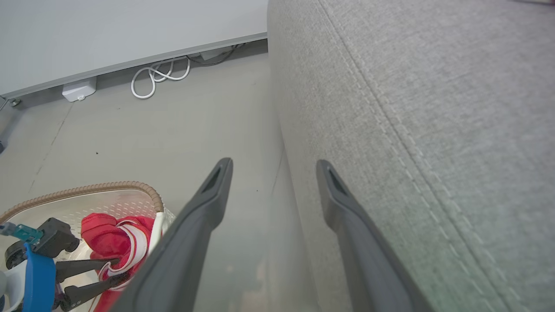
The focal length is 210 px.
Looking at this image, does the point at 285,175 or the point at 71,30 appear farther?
the point at 71,30

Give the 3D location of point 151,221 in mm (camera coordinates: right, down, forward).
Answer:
(-207, 112, 349)

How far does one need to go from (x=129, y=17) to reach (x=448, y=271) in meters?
0.76

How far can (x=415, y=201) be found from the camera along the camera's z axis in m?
0.09

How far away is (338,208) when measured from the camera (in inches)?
2.95

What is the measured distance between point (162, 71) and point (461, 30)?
2.624 feet

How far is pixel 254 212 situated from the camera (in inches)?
16.69

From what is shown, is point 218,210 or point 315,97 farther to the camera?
point 315,97

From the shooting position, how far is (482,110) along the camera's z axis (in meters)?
0.09

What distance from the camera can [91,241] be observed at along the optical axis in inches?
11.28

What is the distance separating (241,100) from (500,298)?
60.2cm

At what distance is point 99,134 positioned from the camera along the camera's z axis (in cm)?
57.7

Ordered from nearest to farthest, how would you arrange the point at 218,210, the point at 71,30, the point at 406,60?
1. the point at 218,210
2. the point at 406,60
3. the point at 71,30

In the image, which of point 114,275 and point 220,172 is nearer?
point 220,172

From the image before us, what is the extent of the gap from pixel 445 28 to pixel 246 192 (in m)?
0.40

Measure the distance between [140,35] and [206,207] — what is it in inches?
27.69

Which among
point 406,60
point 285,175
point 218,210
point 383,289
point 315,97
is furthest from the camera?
point 285,175

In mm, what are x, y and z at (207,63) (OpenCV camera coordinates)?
(-230, -305, 709)

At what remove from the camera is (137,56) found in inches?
24.46

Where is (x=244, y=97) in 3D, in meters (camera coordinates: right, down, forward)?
(-0.089, -0.163, 0.609)

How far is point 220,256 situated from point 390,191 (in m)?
0.37

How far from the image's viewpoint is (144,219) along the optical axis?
0.35 m

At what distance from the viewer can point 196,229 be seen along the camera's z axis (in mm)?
69
